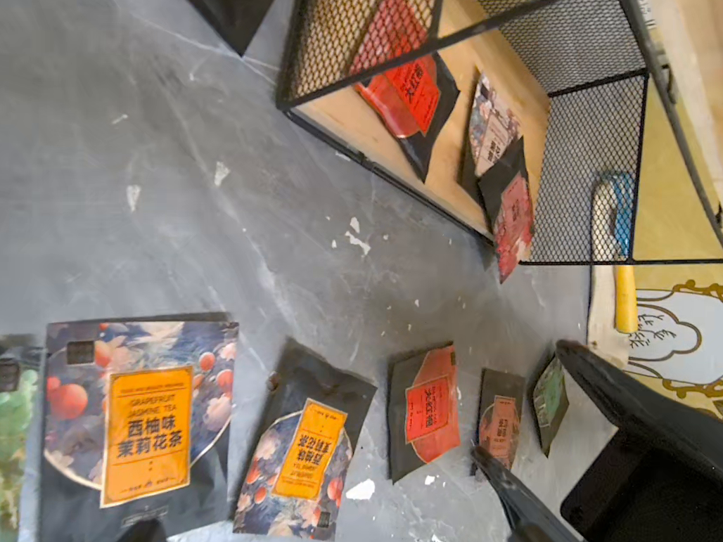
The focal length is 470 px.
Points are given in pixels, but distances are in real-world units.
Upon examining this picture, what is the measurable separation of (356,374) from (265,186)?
0.123 meters

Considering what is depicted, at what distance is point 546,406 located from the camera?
505 millimetres

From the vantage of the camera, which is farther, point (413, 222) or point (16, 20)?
point (413, 222)

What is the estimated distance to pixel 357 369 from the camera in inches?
11.57

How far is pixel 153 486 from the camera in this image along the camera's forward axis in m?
0.193

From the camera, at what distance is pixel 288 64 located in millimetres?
244

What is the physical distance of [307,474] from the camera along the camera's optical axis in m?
0.260

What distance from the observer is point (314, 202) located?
0.264 m

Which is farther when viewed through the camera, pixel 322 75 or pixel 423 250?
pixel 423 250

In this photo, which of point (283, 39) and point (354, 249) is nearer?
point (283, 39)

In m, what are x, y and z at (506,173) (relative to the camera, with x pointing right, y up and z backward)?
(0.113, 0.072, -0.385)

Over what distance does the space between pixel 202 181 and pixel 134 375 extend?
0.086 meters

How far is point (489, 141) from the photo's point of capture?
37.1 cm

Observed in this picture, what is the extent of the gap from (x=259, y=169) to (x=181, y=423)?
0.120 metres

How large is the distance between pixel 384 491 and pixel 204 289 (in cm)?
18.7

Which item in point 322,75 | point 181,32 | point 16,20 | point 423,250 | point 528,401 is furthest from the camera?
point 528,401

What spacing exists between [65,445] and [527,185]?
380mm

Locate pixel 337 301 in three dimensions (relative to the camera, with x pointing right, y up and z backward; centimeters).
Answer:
(-1.5, -1.7, -27.9)

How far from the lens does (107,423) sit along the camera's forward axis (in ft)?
0.589

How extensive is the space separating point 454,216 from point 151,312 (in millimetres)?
235

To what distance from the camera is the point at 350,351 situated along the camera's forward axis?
28.9 centimetres

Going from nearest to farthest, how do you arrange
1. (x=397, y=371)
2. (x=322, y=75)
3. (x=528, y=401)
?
(x=322, y=75)
(x=397, y=371)
(x=528, y=401)

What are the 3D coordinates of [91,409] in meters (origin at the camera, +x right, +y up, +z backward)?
(-0.106, -0.051, -0.176)
